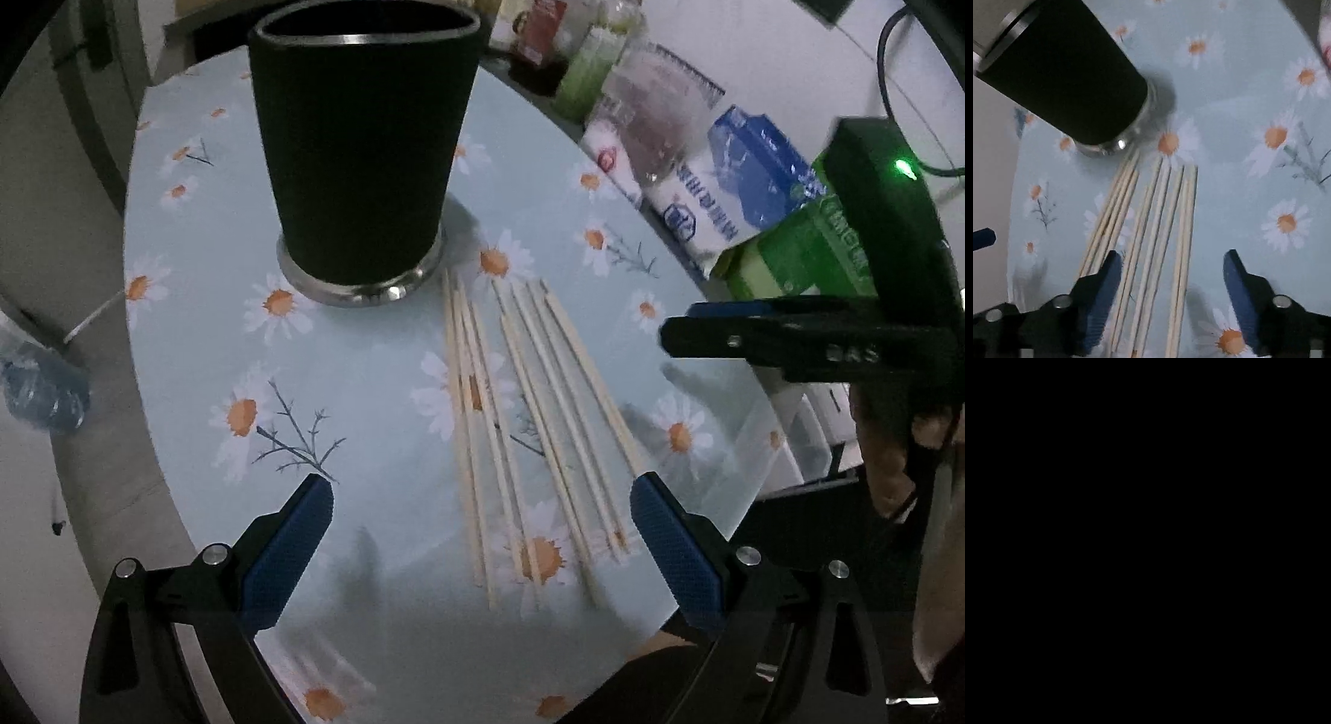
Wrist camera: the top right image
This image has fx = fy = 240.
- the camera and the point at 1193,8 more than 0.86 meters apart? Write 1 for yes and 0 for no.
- 0
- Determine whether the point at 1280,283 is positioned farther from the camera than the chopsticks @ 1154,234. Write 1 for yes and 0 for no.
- 0
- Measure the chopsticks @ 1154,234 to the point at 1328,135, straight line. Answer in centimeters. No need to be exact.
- 21 centimeters
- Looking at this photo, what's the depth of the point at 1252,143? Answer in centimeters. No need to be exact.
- 23 centimeters
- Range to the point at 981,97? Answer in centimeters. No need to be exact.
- 122 centimeters
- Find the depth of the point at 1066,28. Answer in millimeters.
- 162 millimeters
